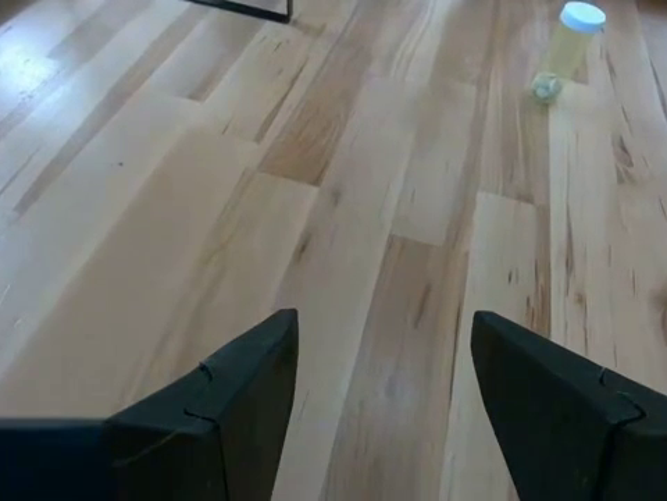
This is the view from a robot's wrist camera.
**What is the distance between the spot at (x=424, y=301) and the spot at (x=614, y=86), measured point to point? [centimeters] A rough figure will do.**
My estimate is 26 cm.

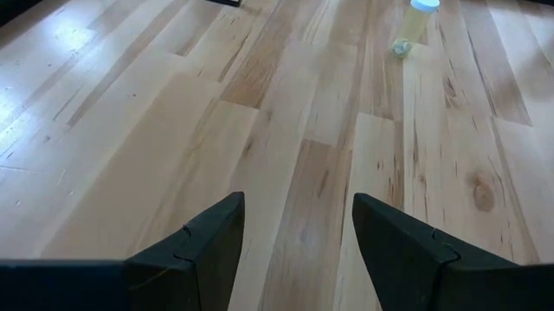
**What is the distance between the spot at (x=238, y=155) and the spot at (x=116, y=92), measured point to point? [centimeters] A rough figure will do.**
My estimate is 13 cm.

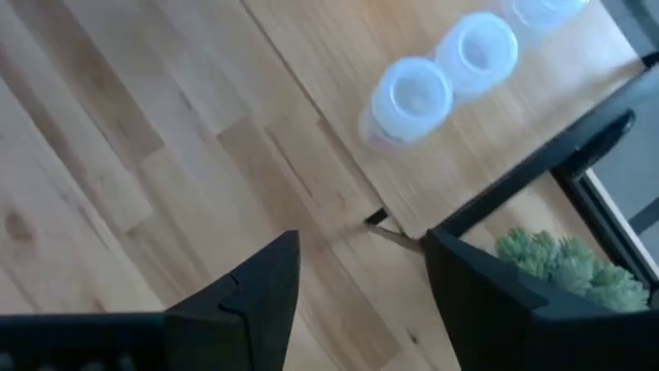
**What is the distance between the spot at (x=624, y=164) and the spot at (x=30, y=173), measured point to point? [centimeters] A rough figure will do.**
My estimate is 61 cm.

